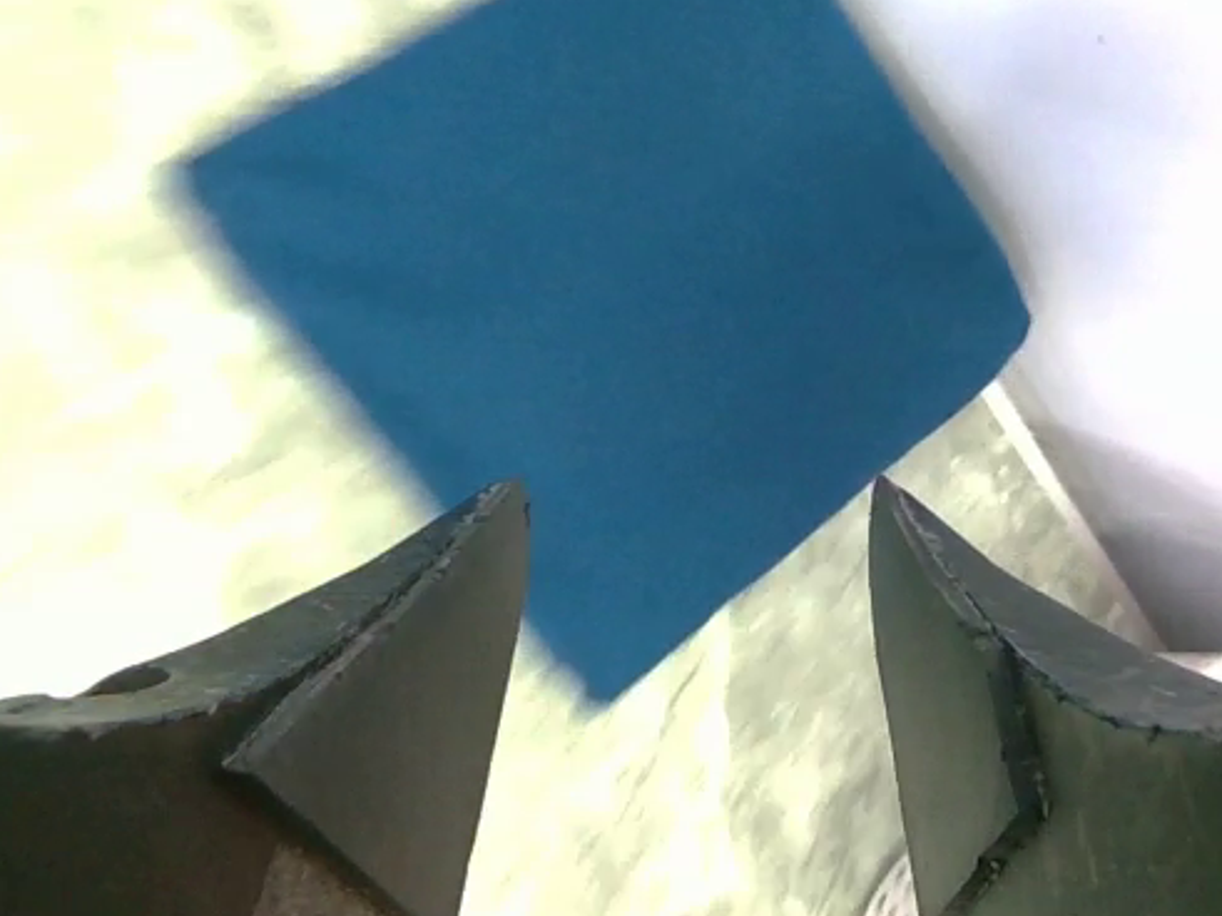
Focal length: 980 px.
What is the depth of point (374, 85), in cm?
29.7
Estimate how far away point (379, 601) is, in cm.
9.7
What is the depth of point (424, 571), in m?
0.106
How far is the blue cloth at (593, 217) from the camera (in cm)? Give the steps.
True span ≈ 20.0 cm
Edge pixels: (469, 10), (791, 546)
Apparent span = √((791 - 469)² + (546 - 10)²) = 625 px
Depth = focal length × true span / apparent span = 980 × 20.0 / 625 = 31.4 cm
